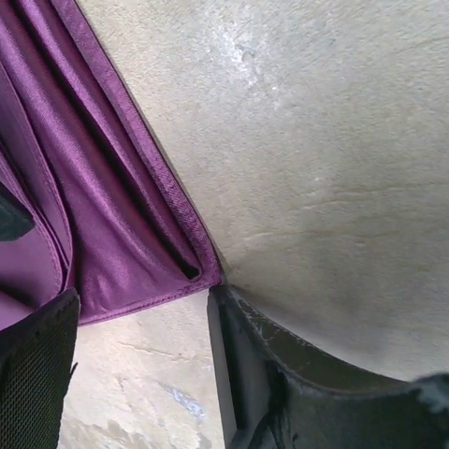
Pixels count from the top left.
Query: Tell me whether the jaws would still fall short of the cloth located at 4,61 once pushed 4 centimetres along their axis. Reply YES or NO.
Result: YES
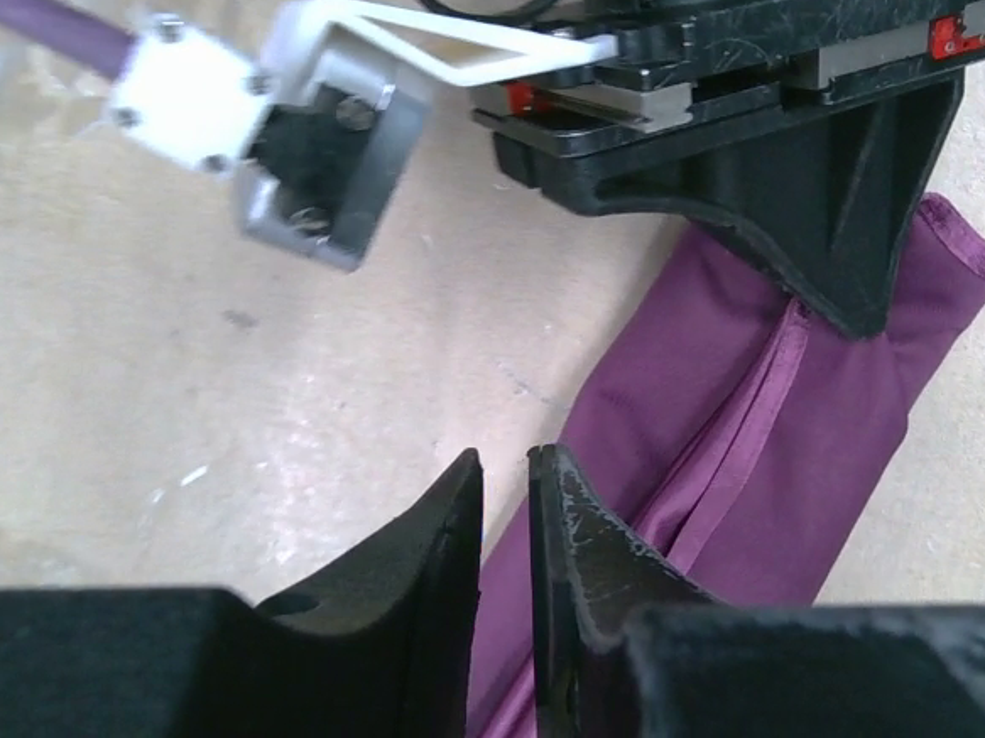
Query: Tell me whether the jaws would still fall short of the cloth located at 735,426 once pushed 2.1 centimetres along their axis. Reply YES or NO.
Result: YES
